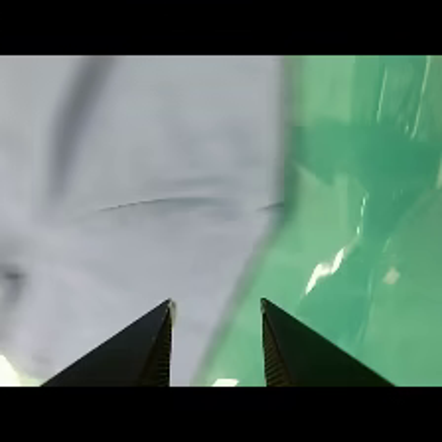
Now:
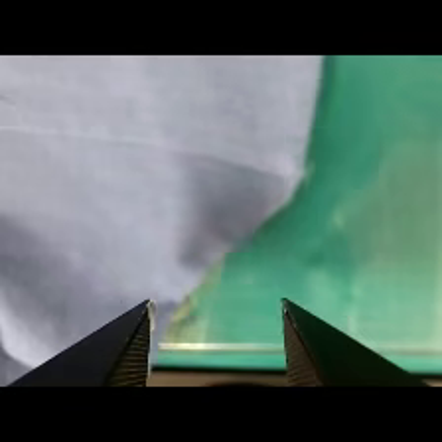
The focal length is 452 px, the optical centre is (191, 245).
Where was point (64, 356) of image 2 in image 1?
on the gripper
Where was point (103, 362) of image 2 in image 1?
on the gripper
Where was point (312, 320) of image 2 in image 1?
on the gripper
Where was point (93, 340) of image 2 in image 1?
on the gripper
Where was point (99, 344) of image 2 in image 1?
on the gripper
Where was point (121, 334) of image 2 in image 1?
on the gripper
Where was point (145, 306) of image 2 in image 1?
on the gripper
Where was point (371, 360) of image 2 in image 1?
on the gripper
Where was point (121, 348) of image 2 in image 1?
on the gripper
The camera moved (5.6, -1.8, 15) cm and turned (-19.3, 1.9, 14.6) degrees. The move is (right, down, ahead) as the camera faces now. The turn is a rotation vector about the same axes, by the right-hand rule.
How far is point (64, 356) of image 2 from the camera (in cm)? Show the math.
In image 1: it moves with the camera, so can't triangulate
Depth by eye: about 11.7 cm
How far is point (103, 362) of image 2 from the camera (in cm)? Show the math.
In image 1: it moves with the camera, so can't triangulate
Depth by eye: about 11.5 cm
